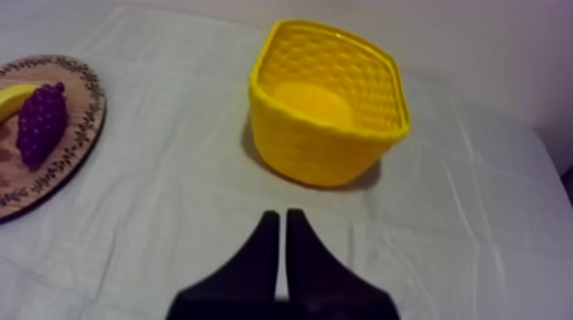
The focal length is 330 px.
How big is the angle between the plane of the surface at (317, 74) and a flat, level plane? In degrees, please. 81
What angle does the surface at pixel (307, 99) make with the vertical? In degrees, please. 86
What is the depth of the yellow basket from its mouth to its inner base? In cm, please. 10.5
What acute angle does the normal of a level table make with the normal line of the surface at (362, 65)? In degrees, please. 80
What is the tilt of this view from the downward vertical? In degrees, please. 42
